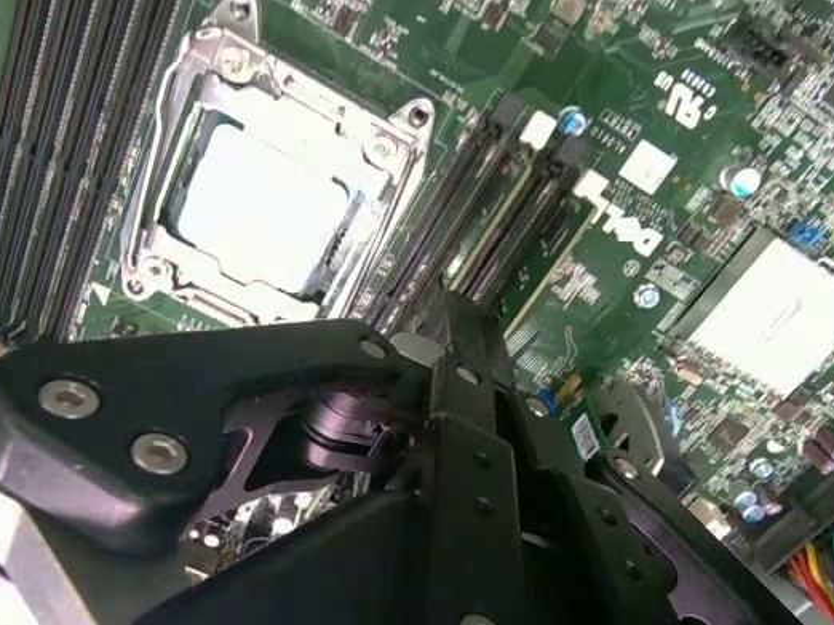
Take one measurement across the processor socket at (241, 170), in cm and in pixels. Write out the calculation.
True span ≈ 7.6 cm
Edges: (155, 126), (385, 244)
Span in the image = sqrt((385 - 155)^2 + (244 - 126)^2) = 259 px
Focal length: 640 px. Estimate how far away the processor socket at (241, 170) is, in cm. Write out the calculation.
Distance from the camera = focal length * true span / span in the image = 640 * 7.6 / 259 = 18.8 cm
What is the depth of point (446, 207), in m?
0.195
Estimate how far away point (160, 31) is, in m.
0.173
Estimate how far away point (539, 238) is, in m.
0.189
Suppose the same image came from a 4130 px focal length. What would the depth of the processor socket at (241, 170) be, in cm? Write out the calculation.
Distance from the camera = focal length * true span / span in the image = 4130 * 7.6 / 259 = 121.2 cm
